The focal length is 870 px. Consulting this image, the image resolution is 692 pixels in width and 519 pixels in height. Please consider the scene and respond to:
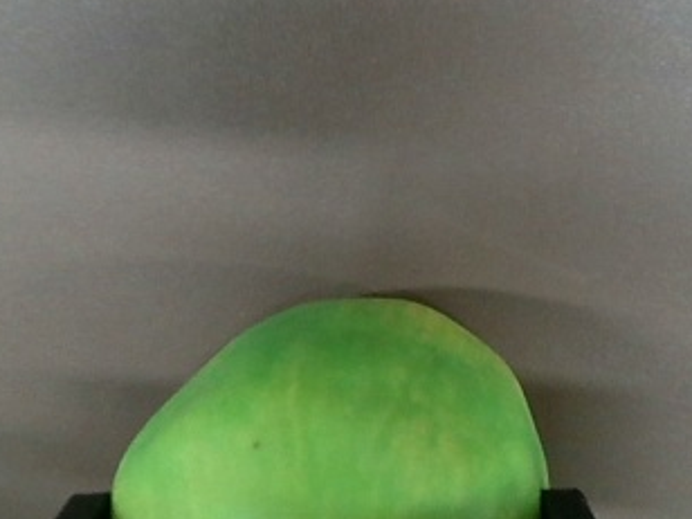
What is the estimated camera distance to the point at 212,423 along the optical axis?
5.34 inches

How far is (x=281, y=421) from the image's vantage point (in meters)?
0.132

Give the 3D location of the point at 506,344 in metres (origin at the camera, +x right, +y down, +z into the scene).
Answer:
(0.032, 0.017, 0.173)

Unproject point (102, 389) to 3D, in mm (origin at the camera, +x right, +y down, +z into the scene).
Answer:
(-54, 29, 197)

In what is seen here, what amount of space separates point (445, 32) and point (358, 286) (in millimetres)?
53

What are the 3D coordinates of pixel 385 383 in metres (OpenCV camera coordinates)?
(0.006, 0.019, 0.137)

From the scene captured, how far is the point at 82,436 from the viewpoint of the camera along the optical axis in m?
0.202

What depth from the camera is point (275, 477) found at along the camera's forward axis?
127 mm

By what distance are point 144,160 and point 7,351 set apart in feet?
0.189

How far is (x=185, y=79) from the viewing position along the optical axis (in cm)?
17.1

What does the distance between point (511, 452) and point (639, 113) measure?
0.065 meters

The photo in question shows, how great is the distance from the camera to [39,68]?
0.177 metres

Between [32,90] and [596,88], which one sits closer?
[596,88]

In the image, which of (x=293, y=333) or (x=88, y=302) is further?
(x=88, y=302)

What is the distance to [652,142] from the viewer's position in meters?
0.155

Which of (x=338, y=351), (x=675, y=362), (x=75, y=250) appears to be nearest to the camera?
(x=338, y=351)

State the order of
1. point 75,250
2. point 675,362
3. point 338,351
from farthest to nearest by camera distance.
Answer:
point 75,250 → point 675,362 → point 338,351

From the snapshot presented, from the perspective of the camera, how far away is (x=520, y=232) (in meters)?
0.166

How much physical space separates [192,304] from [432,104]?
66 millimetres

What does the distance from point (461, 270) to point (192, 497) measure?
6.9cm

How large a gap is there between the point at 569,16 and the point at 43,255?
4.70 inches

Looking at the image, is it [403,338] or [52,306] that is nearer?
[403,338]

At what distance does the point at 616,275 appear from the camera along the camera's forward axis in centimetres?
16.4
